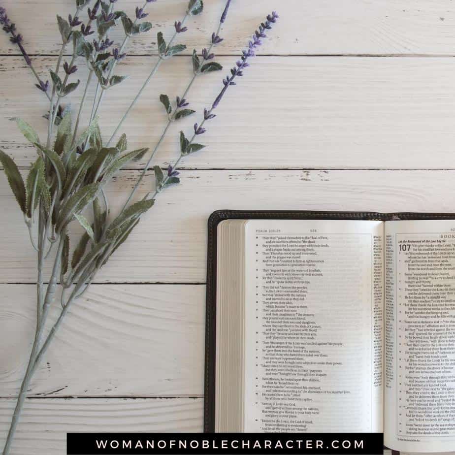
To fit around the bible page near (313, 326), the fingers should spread 10.7 cm.
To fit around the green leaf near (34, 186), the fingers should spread 1.2 cm.
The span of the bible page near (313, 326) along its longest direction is 16.6 cm.
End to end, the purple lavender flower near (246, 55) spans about 9.3 cm.
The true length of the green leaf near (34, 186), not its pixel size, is 4.4 cm.
